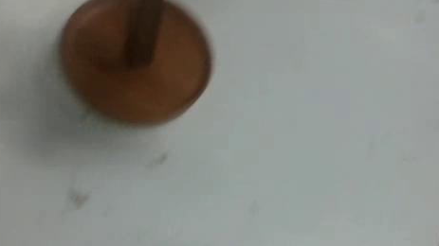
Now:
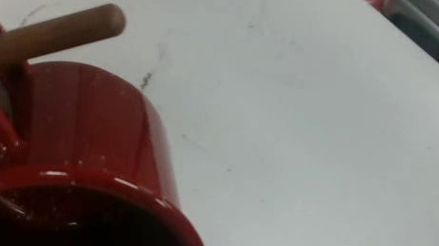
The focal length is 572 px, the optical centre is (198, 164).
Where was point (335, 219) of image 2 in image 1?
out of view
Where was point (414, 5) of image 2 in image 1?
out of view
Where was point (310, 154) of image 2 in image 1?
out of view
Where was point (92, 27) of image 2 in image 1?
out of view
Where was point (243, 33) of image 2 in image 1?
out of view
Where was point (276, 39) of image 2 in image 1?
out of view
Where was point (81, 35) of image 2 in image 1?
out of view
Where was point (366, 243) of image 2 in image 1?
out of view
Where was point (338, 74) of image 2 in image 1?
out of view
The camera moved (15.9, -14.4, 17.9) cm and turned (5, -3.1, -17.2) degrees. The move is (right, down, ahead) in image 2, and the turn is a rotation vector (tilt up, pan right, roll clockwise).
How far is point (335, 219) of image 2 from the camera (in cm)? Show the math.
Same point in image 1: out of view, so can't triangulate
Depth by eye ≈ 51.3 cm
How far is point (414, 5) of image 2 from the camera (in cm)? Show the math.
Same point in image 1: out of view, so can't triangulate
Depth by eye ≈ 81.6 cm
